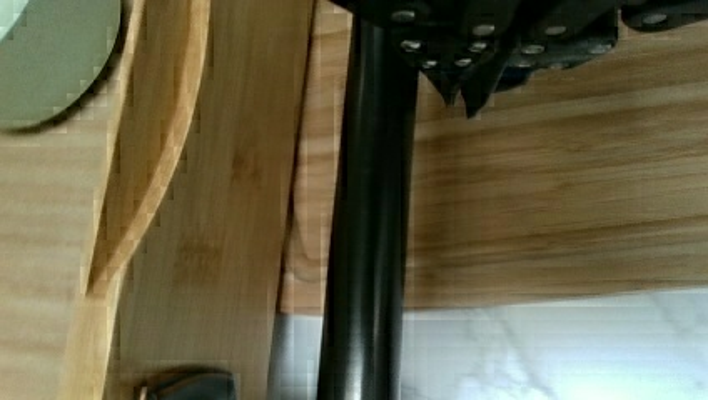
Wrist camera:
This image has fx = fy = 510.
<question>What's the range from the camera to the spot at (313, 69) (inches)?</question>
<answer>It's about 9.4 inches away.</answer>
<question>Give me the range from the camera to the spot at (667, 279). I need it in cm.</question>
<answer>Close to 19.5 centimetres.</answer>
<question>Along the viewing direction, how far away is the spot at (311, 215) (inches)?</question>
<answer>Maybe 8.7 inches.</answer>
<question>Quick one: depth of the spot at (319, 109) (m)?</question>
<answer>Roughly 0.233 metres from the viewpoint.</answer>
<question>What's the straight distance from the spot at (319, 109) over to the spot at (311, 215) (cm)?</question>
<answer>My estimate is 4.9 centimetres.</answer>
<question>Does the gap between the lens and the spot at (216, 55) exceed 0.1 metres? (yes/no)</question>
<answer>Yes</answer>
